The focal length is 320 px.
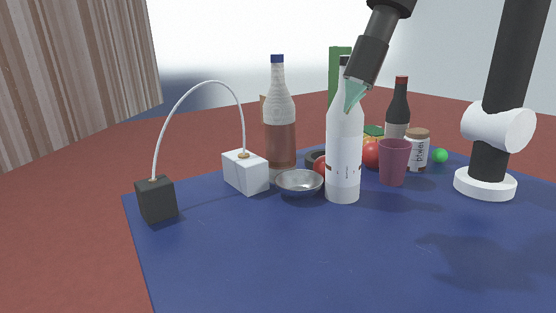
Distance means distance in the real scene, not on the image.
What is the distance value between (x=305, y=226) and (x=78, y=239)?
6.586 ft

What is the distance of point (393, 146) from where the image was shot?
77.6 cm

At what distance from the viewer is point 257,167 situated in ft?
2.37

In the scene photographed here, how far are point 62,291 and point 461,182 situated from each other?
1.89 metres

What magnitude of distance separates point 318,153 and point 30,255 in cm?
198.9

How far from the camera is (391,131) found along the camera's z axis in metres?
0.83

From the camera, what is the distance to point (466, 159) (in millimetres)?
879

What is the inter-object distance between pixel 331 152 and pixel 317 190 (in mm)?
92

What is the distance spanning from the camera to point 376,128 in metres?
1.04

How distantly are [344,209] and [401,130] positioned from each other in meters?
0.29

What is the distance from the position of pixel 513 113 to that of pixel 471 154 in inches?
4.83

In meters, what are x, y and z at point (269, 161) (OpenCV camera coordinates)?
(-0.022, 0.013, 0.776)

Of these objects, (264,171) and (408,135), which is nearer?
(264,171)

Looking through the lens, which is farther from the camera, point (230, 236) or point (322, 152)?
point (322, 152)

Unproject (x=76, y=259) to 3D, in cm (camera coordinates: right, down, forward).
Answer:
(-118.1, 60.1, 188.2)

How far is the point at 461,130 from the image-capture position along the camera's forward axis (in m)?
0.69

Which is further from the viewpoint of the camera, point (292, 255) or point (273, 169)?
point (273, 169)

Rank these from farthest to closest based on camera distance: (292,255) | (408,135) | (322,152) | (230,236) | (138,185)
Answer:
(322,152), (408,135), (138,185), (230,236), (292,255)

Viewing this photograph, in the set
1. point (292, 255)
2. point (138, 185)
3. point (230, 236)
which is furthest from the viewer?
point (138, 185)

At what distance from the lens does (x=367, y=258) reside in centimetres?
52.8

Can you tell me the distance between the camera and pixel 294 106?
2.422 ft

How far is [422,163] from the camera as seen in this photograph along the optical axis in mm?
803

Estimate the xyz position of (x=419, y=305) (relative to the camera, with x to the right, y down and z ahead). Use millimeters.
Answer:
(191, 202, 435)
